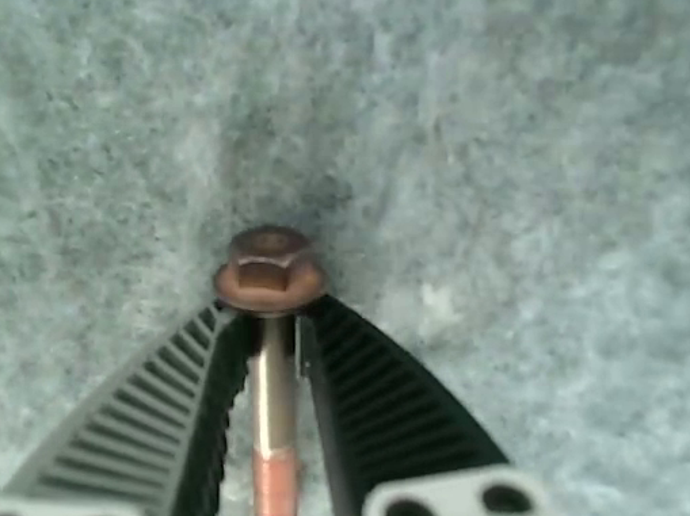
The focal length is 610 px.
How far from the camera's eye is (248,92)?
0.343 ft

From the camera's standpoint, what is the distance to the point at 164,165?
0.110 m

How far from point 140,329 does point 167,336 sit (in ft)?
0.078

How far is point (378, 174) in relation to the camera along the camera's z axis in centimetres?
11.0

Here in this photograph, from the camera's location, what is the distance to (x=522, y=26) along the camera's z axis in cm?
10.1

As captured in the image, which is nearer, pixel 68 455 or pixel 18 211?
pixel 68 455

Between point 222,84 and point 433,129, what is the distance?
0.123ft

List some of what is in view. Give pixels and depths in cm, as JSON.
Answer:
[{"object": "bolt", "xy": [273, 270], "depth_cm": 10.7}]

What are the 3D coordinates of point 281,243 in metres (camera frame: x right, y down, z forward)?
(-0.011, -0.003, 0.109)

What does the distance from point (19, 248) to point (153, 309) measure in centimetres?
2.8

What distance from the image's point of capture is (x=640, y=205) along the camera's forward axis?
0.111 m

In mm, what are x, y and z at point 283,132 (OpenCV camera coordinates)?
(-11, -22, 107)

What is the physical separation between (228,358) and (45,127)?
53mm

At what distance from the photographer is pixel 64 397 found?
0.131 m

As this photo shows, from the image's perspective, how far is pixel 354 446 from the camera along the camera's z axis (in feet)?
0.287

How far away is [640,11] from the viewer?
0.325 feet
